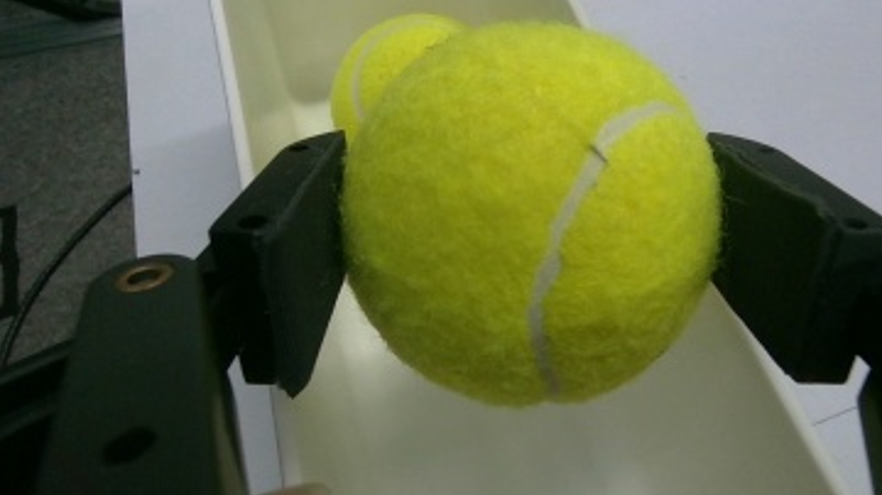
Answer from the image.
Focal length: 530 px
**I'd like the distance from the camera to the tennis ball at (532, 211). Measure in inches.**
The depth is 2.5 inches.

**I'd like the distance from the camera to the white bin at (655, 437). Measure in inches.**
The depth is 6.3 inches.

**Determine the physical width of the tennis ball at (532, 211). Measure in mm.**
Close to 55 millimeters.

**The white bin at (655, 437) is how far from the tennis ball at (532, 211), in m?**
roughly 0.125 meters

